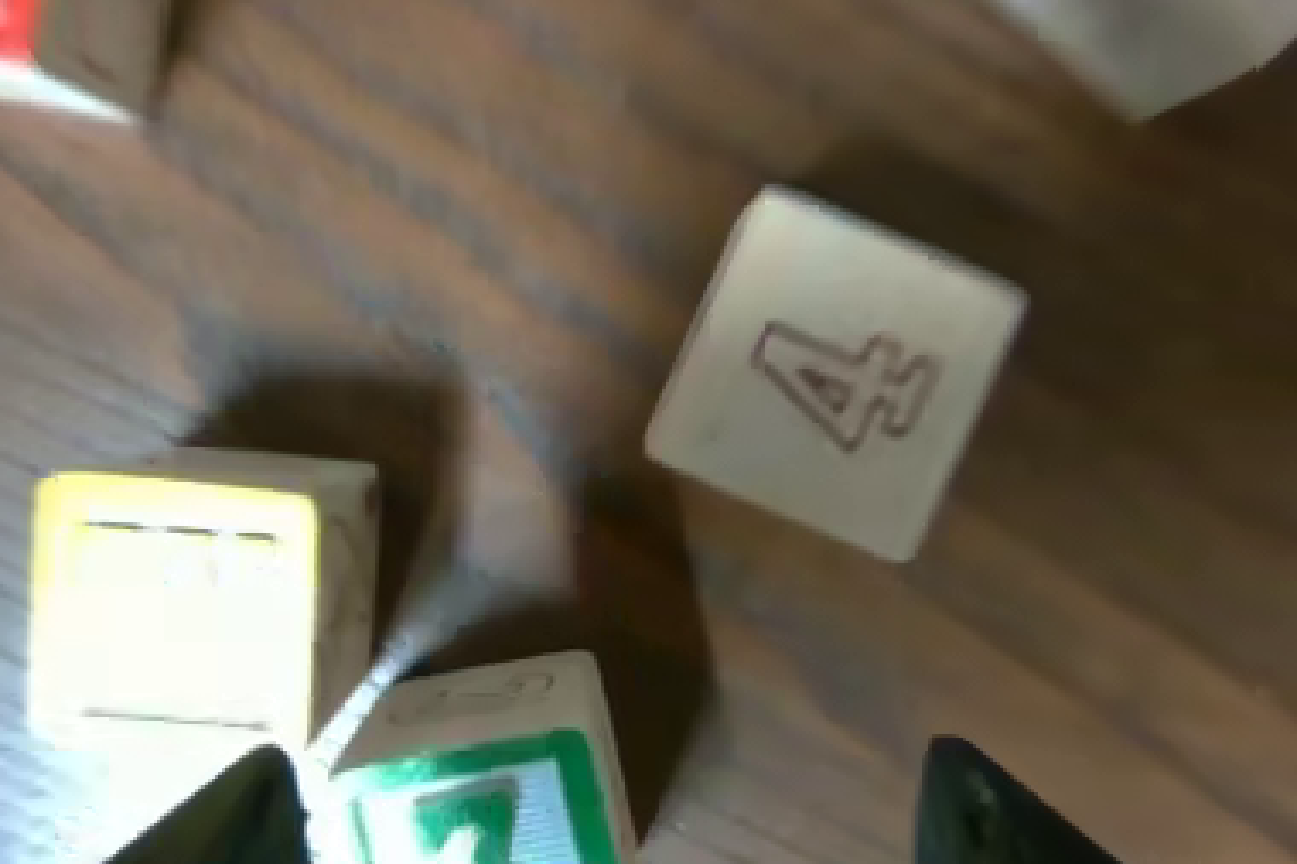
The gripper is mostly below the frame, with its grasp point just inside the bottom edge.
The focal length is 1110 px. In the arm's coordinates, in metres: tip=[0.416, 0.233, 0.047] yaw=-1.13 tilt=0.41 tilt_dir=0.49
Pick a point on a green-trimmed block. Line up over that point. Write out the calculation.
Green-trimmed block: at (482, 776)
Going straight down, the gripper lands at: (594, 758)
Offset right in the image ≈ -0.012 m
Offset up in the image ≈ -0.002 m
Image right, in the arm's axes = (cos(yaw), sin(yaw)) = (cos(-1.13), sin(-1.13)) = (0.427, -0.904)
Image up, in the arm's axes = (-sin(yaw), cos(yaw)) = (0.904, 0.427)
Move = offset right × image right + offset up × image up = -0.012 × (0.427, -0.904) + (-0.002) × (0.904, 0.427) = (-0.007, 0.010) m
Goal = tip + move = (0.416, 0.233) + (-0.007, 0.010) = (0.409, 0.243) m
Length of the move = √((-0.007)² + 0.010²) = 0.012 m
Already lined up (within 0.02 m)? 0.012 < 0.02, so yes
